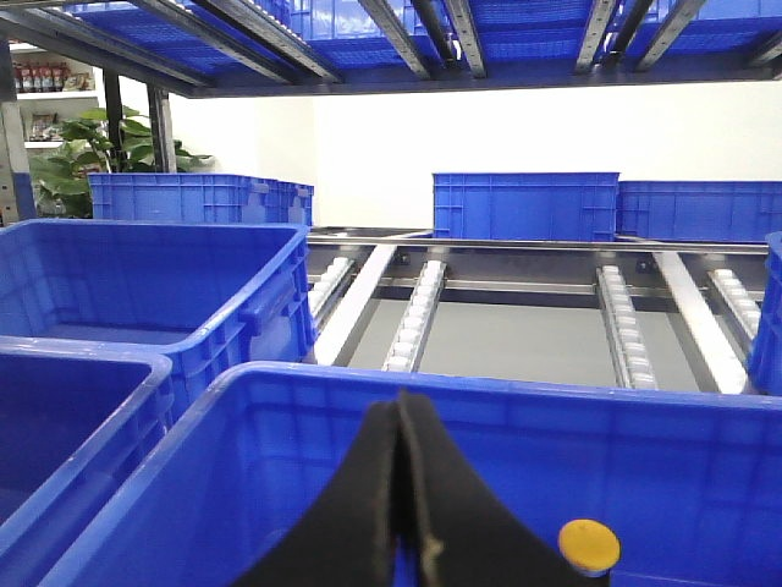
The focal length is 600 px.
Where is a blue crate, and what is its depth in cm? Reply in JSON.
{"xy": [506, 207], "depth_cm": 146.1}
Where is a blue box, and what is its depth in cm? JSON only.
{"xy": [677, 470], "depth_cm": 41.8}
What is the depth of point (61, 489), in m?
0.36
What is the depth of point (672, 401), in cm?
40.1
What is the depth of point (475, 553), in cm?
6.7
